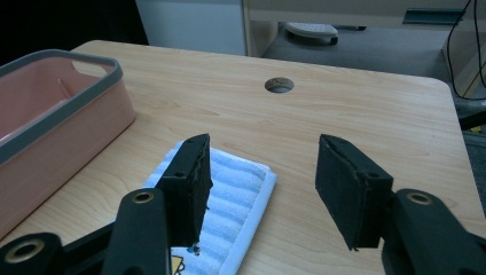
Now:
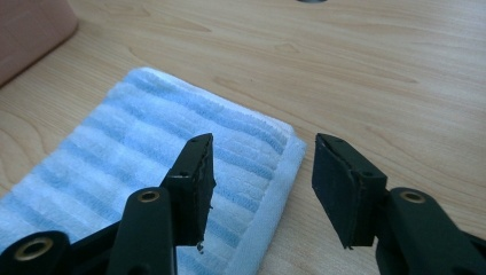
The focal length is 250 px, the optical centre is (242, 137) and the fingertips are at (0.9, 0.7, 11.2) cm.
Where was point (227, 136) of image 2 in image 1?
[234, 173]
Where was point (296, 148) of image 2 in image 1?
[271, 177]
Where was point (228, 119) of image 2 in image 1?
[234, 165]
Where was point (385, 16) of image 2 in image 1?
[324, 99]
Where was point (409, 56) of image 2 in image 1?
[338, 122]
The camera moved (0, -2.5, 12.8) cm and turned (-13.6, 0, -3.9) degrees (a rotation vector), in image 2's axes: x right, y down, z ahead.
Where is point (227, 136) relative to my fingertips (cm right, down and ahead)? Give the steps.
Same point in image 1: (234, 173)
Lens distortion: small
Corrected for the turn = (234, 173) rotated by (13.6, 0, 3.9) degrees = (234, 113)
Parallax in y = 113 − 136 = -23 px
Pixels from centre = 113 − 137 = -24 px
Depth = (focal length × move down − pixels from centre × move ahead) ÷ parallax = (250 × (-2.5) − (-24) × 12.8) ÷ (-23) = (-625 − (-307.2)) ÷ (-23) = -317.8 ÷ (-23) = 13.8 cm
Right of the camera = (x − centre x) × depth ÷ focal length = (227 − 242) × 13.8 ÷ 250 = -0.8 cm
Down from the camera = (y − centre y) × depth ÷ focal length = (136 − 137) × 13.8 ÷ 250 = -0.1 cm
Offset = (right, down, depth) − fingertips = (-0.8, -0.1, 13.8) − (0.9, 0.7, 11.2) = (-1.7, -0.8, 2.6) cm
Between the fingers? no
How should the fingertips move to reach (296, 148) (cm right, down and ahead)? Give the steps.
Same point in image 1: (271, 177)
Lens distortion: small
Corrected for the turn = (271, 177) rotated by (13.6, 0, 3.9) degrees = (270, 119)
Parallax in y = 119 − 148 = -29 px
Pixels from centre = 119 − 137 = -18 px
Depth = (focal length × move down − pixels from centre × move ahead) ÷ parallax = (250 × (-2.5) − (-18) × 12.8) ÷ (-29) = (-625 − (-230.4)) ÷ (-29) = -394.6 ÷ (-29) = 13.6 cm
Right of the camera = (x − centre x) × depth ÷ focal length = (296 − 242) × 13.6 ÷ 250 = 2.9 cm
Down from the camera = (y − centre y) × depth ÷ focal length = (148 − 137) × 13.6 ÷ 250 = 0.6 cm
Offset = (right, down, depth) − fingertips = (2.9, 0.6, 13.6) − (0.9, 0.7, 11.2) = (2.0, -0.1, 2.4) cm
Between the fingers? no
